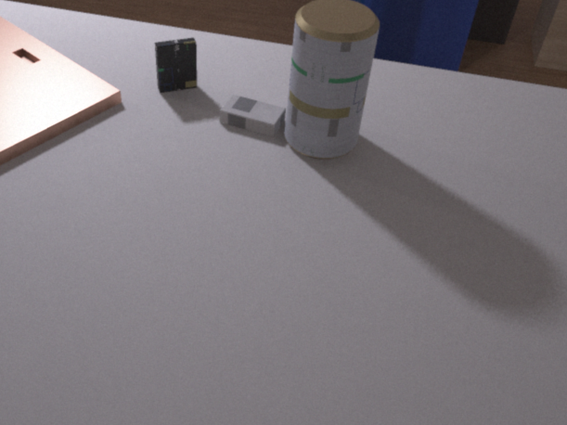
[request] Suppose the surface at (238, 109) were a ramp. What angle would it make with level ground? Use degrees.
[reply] 1 degree.
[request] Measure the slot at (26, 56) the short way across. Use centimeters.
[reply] 1.3 centimeters.
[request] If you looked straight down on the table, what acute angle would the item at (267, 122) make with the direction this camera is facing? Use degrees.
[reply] 74 degrees.
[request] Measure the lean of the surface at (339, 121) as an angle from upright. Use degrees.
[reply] 0 degrees.
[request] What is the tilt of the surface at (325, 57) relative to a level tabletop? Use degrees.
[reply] 90 degrees.
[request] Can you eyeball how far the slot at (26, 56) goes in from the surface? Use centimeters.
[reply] 0.8 centimeters.
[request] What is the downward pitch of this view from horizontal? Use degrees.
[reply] 44 degrees.
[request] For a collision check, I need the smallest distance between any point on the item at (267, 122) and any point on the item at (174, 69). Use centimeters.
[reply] 4.5 centimeters.
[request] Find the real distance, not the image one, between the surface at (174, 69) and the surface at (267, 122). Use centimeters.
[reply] 11.1 centimeters.
